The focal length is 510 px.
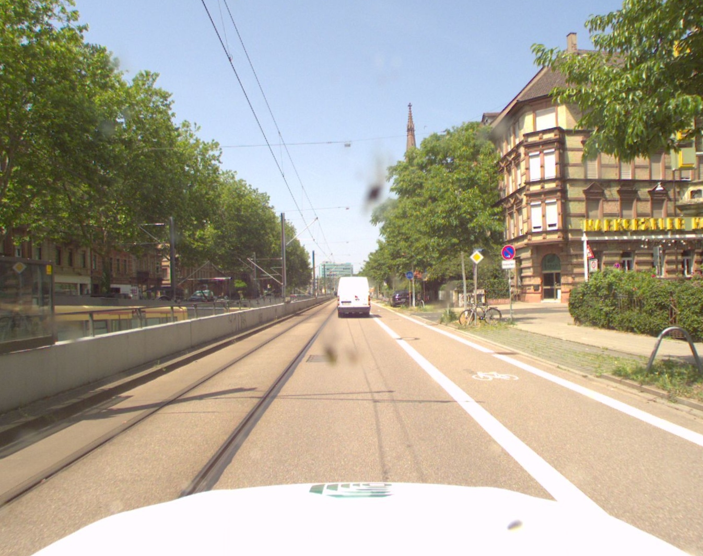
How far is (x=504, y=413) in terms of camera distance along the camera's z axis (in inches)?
248

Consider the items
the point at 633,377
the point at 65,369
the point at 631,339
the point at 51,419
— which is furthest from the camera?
the point at 631,339

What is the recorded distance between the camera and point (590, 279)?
18.5m

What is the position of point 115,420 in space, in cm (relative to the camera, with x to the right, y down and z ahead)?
(-301, 179, 635)

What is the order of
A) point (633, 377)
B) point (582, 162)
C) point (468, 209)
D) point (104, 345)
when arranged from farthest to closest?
point (468, 209) > point (104, 345) > point (633, 377) > point (582, 162)

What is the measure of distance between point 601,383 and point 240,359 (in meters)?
7.76

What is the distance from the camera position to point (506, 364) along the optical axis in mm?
10586

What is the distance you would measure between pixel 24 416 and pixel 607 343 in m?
12.7

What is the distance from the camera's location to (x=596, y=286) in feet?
57.3

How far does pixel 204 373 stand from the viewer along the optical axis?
32.6ft

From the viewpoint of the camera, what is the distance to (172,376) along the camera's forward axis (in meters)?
9.62

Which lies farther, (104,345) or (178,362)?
(178,362)

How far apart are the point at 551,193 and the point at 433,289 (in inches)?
685

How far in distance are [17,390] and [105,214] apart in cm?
3910

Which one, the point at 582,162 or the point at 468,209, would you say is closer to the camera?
the point at 582,162

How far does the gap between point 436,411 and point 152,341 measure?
689 centimetres

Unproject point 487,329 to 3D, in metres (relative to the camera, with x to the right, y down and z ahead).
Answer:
(5.01, 1.93, 18.88)

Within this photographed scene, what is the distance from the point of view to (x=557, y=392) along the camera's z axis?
7631 mm

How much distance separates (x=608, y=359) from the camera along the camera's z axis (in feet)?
34.7

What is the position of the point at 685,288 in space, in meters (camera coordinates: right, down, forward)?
(8.21, 0.26, 12.63)

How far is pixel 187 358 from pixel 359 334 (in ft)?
26.9

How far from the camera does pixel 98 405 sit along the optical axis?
7.22 meters

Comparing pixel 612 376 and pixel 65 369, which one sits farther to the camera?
pixel 612 376
